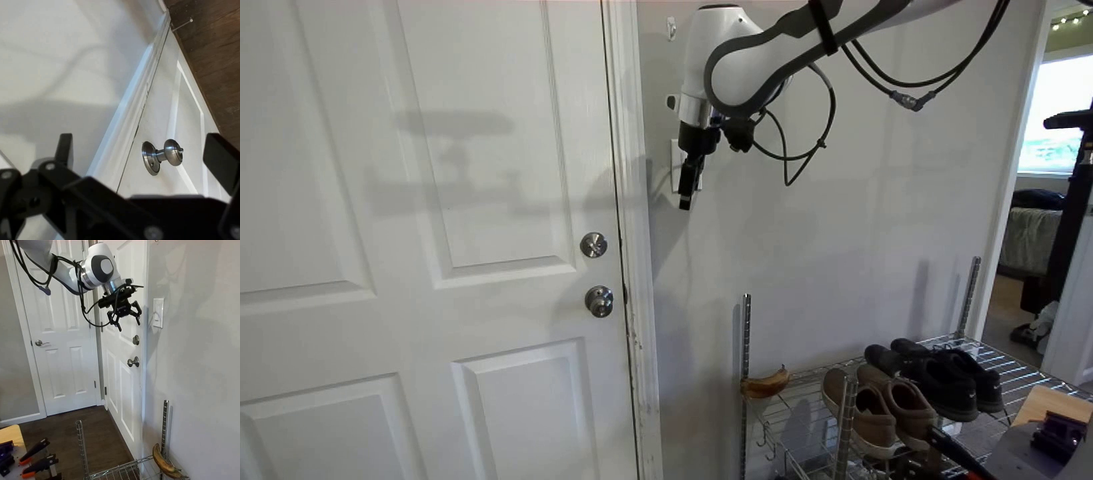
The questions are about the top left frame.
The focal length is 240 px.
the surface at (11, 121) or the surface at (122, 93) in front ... surface at (11, 121)
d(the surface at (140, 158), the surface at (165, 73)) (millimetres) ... 475
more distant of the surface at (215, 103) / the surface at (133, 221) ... surface at (215, 103)
